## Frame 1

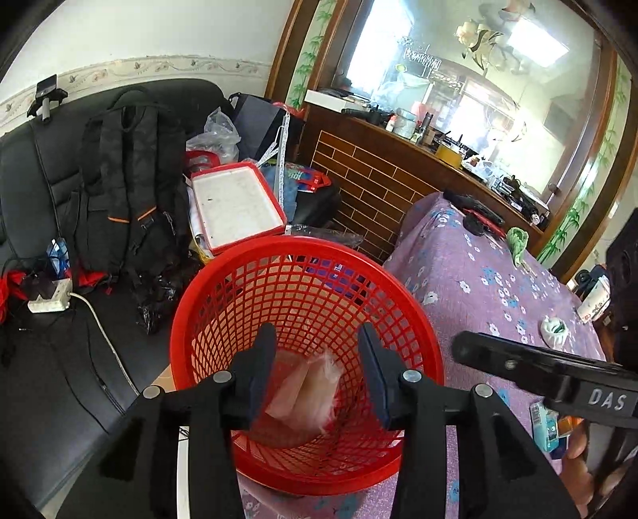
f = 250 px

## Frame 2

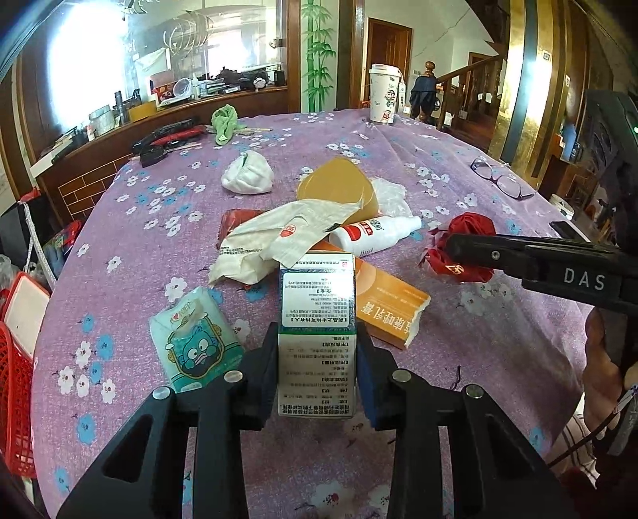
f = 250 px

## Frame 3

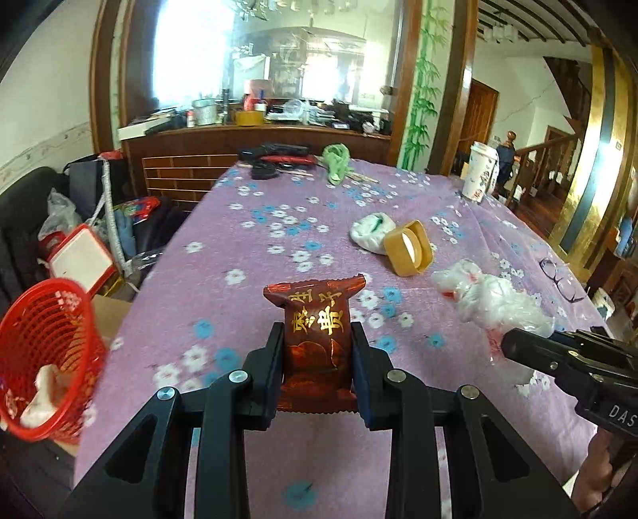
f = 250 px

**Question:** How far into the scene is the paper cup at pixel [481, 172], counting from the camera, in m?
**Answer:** 0.567 m

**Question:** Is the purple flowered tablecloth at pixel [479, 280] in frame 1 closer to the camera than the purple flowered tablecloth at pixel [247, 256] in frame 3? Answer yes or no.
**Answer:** No

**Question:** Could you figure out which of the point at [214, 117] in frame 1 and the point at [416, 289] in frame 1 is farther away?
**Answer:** The point at [214, 117] in frame 1

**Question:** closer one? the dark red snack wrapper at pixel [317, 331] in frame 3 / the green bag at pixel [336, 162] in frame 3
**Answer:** The dark red snack wrapper

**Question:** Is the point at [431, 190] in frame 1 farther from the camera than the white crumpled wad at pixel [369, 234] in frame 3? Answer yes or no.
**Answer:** Yes

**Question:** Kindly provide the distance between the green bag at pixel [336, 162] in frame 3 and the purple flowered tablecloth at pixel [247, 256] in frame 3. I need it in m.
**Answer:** 0.400 m

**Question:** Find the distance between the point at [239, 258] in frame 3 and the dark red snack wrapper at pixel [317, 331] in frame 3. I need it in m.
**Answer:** 0.236 m

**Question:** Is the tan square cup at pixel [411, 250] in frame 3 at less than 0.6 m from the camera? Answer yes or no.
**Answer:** Yes

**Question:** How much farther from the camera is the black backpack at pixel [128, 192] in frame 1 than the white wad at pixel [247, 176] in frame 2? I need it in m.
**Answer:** 0.182 m

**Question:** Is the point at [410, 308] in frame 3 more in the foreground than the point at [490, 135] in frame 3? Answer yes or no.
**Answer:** Yes

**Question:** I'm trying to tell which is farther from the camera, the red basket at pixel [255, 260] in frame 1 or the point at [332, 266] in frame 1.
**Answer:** The point at [332, 266] in frame 1

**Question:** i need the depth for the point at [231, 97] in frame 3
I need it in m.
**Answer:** 0.809 m

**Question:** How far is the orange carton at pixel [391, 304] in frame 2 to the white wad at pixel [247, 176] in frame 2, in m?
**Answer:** 0.217 m

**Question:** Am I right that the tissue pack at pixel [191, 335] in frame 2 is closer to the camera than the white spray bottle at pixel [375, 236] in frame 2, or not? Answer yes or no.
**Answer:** Yes

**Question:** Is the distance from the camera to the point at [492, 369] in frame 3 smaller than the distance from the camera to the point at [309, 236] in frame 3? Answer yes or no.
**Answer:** Yes

